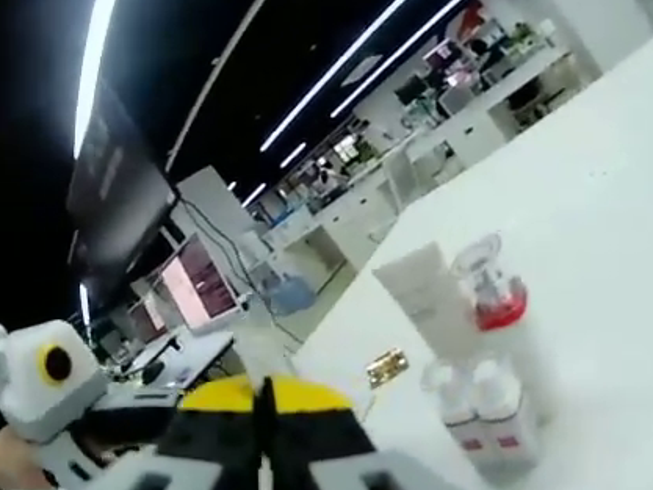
Tell me the distance between the camera and the small gold packet at [386, 367]. (in centimetres) Reply in plain English.
It's about 45.8 centimetres away.
Please estimate how far the red collar at [492, 306] lies from the point at [339, 187]. (in centimetres) Reply in plain English.
~491.0 centimetres
What distance separates the white tube at [425, 302] from the camera? (in centimetres) Reply in plain English.
23.0 centimetres, roughly.
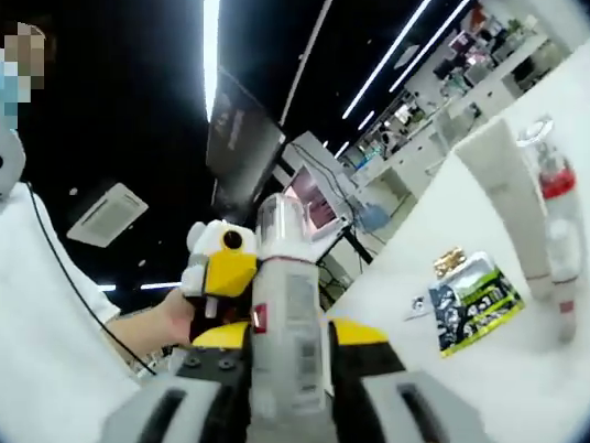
Tell me the distance between the camera and the point at [432, 278]. (in centimetres) Reply in plain English.
It's about 35.2 centimetres away.
Please estimate how far the point at [196, 131] lies from the point at [288, 313]. (in centimetres) Reply in plain English.
~295.5 centimetres
What distance separates the point at [196, 131] from the camera? (in centimetres) Reply in plain English.
253.1 centimetres, roughly.
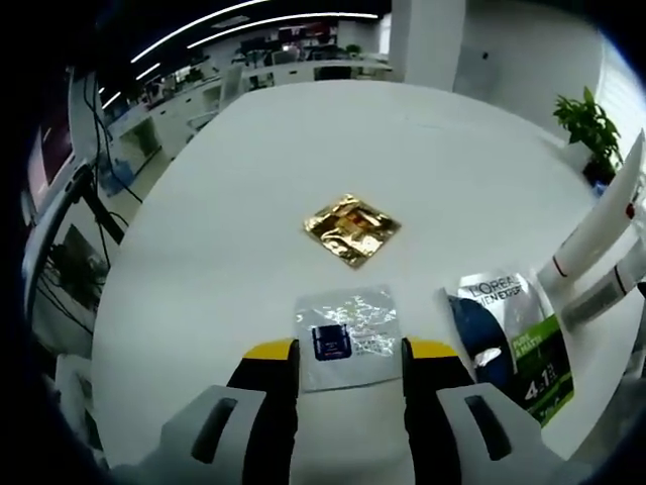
Tell me the distance between the camera and the crinkled gold foil sachet at [351, 228]. (in centimetres) Reply in plain English.
It's about 18.5 centimetres away.
Please estimate how far the dark blue label at [345, 335] lies from the point at [189, 313]. (in centimetres) Reply in plain English.
~12.6 centimetres
What distance separates the round white table at [202, 253] from the camera? (in centimetres) Reply in plain English.
16.8 centimetres, roughly.
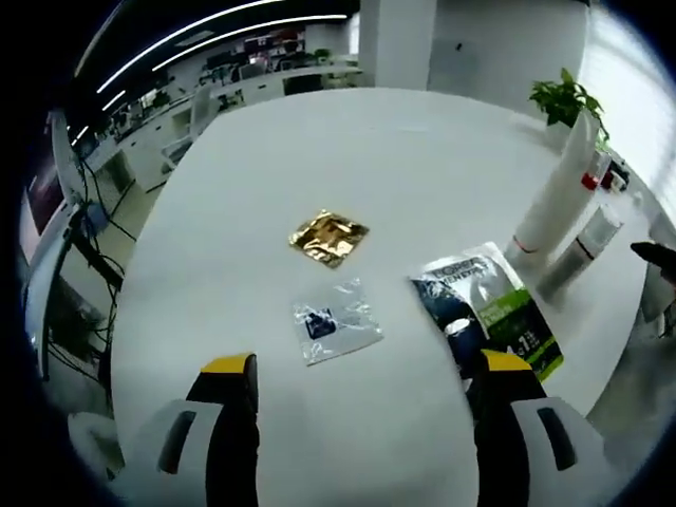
Tell me the distance between the camera and the gold sachet at [327, 237]. (in centimetres) Reply in plain English.
It's about 23.1 centimetres away.
Please estimate how far the gold sachet at [327, 237] lies from the white table at [421, 158]. (in centimetres) Reply in plain English.
~23.1 centimetres
What distance separates the white table at [421, 158] from the camera? (in centimetres) Reply in plain English.
34.2 centimetres, roughly.
